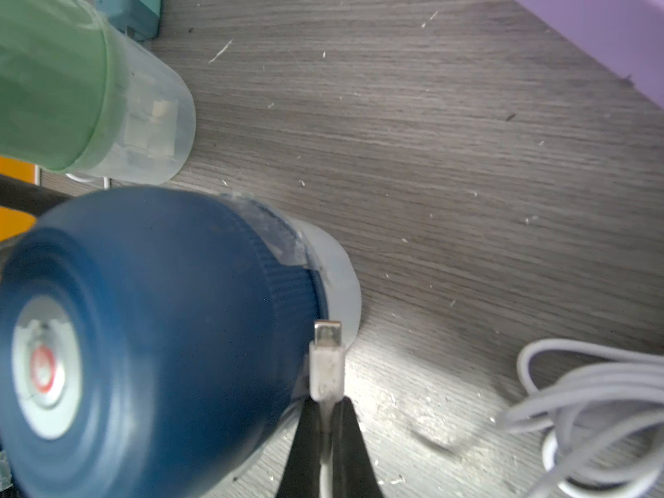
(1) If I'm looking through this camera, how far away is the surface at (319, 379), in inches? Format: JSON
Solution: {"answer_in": 3.0}
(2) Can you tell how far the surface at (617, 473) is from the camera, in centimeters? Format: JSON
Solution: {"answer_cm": 10.6}
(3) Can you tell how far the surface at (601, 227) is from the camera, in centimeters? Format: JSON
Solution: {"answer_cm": 11.0}
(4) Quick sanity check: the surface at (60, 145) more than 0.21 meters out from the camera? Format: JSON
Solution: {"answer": false}
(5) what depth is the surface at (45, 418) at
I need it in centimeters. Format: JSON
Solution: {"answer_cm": 6.3}
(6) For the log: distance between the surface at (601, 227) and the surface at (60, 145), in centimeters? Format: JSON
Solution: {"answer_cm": 25.3}
